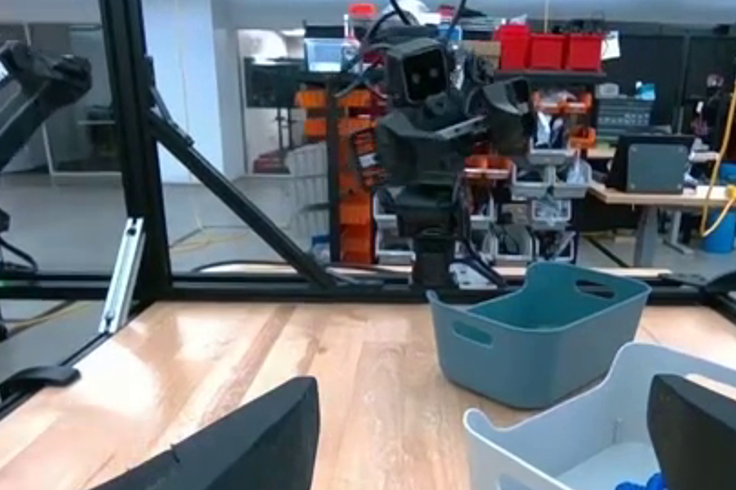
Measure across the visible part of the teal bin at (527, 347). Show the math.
True size ≈ 19.3 cm
Opposite edges: (439, 362), (641, 308)
Apparent size = √((641 - 439)² + (362 - 308)²) = 209 px
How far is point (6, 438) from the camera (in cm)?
44.0
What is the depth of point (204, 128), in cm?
475.8
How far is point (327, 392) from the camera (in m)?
0.519
